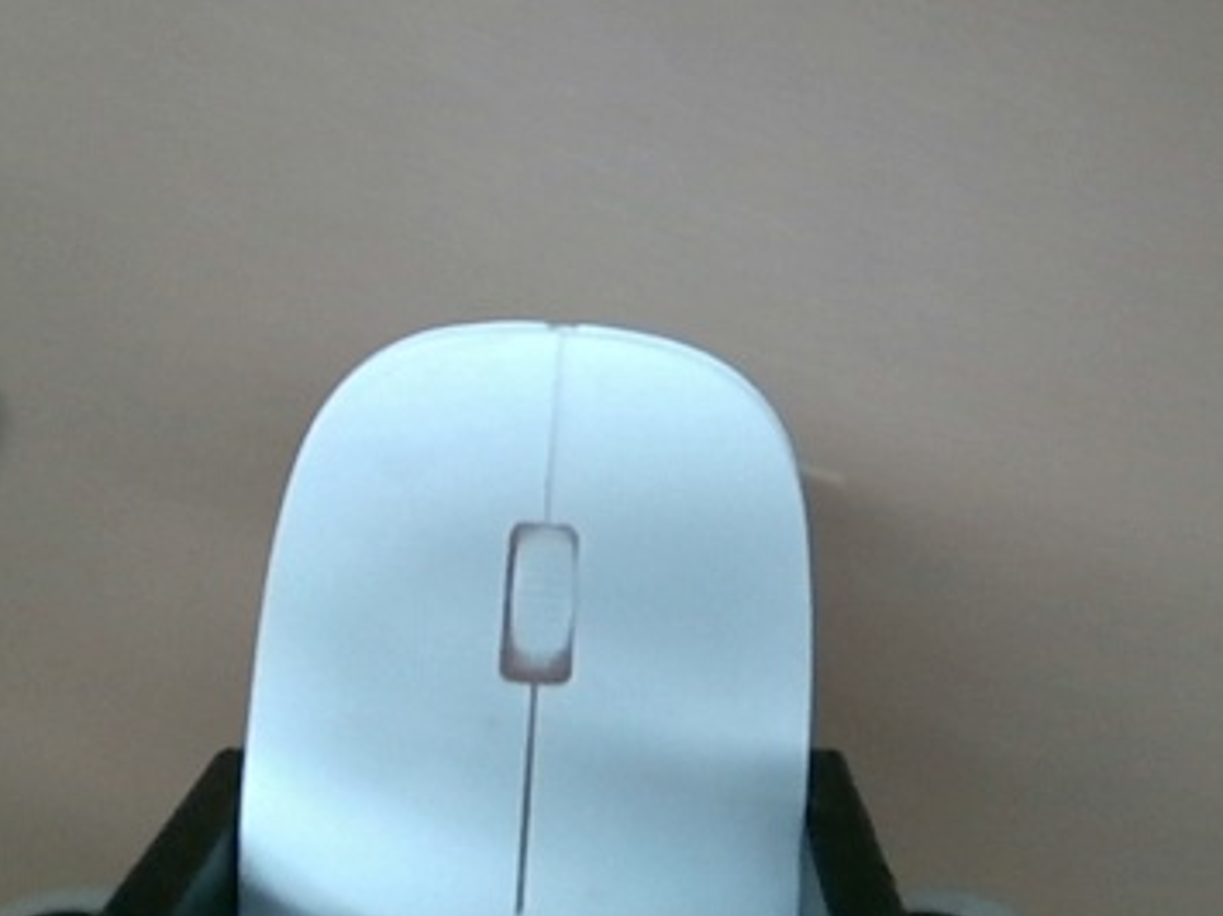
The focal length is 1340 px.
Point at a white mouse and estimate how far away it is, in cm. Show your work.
Location: (525, 786)
Edges: (248, 718), (806, 735)
Span in the image = √((806 − 248)² + (735 − 718)²) = 558 px
Actual span ≈ 5.8 cm
Depth = focal length × actual span ÷ span in the image = 1340 × 5.8 ÷ 558 = 13.9 cm
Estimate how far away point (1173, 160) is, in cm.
28.4
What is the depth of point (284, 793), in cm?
13.6
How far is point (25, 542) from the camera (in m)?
0.308
